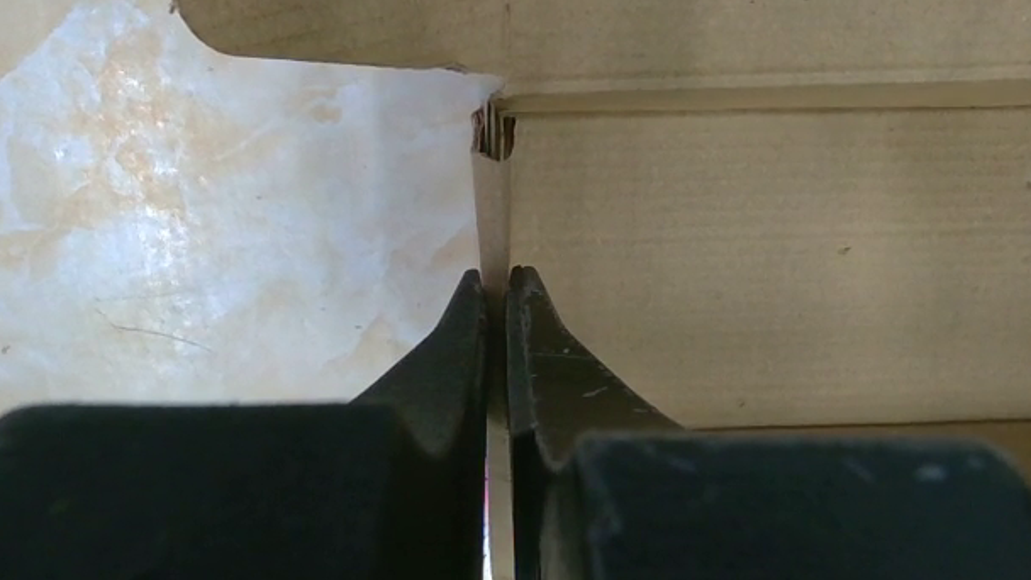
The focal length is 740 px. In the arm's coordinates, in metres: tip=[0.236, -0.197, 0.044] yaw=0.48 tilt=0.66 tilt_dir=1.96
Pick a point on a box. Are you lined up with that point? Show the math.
Box: pixel (828, 2)
Going straight down, the gripper lands at: (496, 247)
Gap right in the image ~ 0.073 m
Gap up in the image ~ 0.058 m
Image right, in the arm's axes = (cos(yaw), sin(yaw)) = (cos(0.48), sin(0.48)) = (0.887, 0.462)
Image up, in the arm's axes = (-sin(yaw), cos(yaw)) = (-0.462, 0.887)
Move = gap right * image right + gap up * image up = 0.073 * (0.887, 0.462) + 0.058 * (-0.462, 0.887) = (0.038, 0.085) m
New position = tip + move = (0.236, -0.197) + (0.038, 0.085) = (0.274, -0.112) m
Distance to move = sqrt(0.038**2 + 0.085**2) = 0.093 m
Lined up (within 0.02 m)? 0.093 >= 0.02, so no
